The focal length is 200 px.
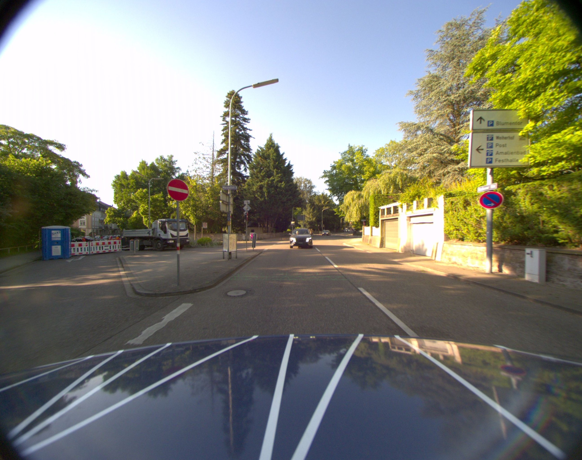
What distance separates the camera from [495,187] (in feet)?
28.0

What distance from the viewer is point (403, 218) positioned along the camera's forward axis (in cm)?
1355

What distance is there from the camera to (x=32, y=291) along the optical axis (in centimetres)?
634

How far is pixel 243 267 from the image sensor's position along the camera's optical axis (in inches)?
354

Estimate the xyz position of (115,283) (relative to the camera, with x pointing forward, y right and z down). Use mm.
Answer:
(6953, -6011, 1739)

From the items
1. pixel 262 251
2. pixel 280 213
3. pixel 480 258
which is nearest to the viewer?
pixel 480 258

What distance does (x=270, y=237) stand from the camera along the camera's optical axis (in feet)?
119

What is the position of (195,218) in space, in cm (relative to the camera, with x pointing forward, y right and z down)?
(3189, -1505, -213)

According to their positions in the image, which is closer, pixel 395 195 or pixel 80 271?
pixel 80 271

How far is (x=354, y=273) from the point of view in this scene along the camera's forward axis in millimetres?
8049

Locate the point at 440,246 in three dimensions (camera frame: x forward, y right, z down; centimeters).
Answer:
(999, 726, 72)

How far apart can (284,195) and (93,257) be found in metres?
24.7

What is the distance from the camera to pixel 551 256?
583cm

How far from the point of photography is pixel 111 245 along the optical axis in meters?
17.5

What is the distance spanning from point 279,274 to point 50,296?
21.4 ft

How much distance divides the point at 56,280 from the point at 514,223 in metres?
16.4

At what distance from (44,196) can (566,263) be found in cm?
3294

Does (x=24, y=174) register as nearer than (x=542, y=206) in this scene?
No

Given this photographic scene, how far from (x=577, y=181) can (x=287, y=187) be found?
30.2 metres

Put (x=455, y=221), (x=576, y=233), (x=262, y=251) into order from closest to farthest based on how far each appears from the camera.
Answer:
(x=576, y=233)
(x=455, y=221)
(x=262, y=251)

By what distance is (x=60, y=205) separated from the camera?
20.3 m

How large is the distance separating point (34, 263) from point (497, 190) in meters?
26.0
